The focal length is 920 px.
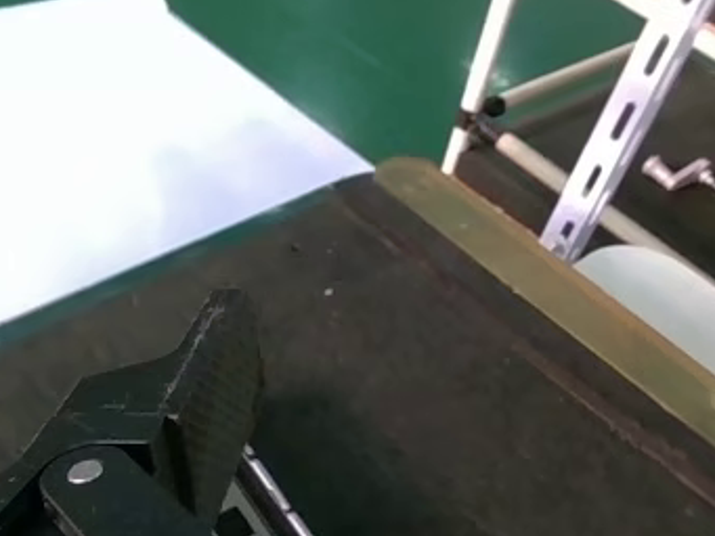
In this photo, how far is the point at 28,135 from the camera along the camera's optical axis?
0.63 metres

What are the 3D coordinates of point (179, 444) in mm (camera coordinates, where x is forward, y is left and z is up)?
(126, 23, -23)

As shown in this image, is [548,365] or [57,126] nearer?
[548,365]

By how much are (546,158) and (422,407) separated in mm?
992

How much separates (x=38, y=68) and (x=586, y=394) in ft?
1.50

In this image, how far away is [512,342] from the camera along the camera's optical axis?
438 millimetres

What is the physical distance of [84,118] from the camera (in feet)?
2.13

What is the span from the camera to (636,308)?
55.8 centimetres

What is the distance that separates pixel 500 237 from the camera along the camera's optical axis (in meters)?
0.48

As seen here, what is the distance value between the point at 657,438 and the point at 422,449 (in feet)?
0.38

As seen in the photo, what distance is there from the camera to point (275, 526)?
33.2 cm

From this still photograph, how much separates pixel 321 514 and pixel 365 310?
10.9 cm

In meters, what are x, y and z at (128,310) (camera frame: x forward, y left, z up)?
(0.409, 0.095, -0.018)

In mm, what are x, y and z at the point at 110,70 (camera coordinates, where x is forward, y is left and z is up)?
(692, 174, 143)

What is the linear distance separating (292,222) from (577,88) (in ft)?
3.52

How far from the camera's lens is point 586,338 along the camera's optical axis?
1.463 ft

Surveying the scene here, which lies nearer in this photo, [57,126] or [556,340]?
[556,340]

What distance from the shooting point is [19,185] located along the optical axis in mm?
597

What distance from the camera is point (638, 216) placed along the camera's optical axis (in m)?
1.27

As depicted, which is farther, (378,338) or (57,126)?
(57,126)

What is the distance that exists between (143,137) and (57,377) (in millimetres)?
309
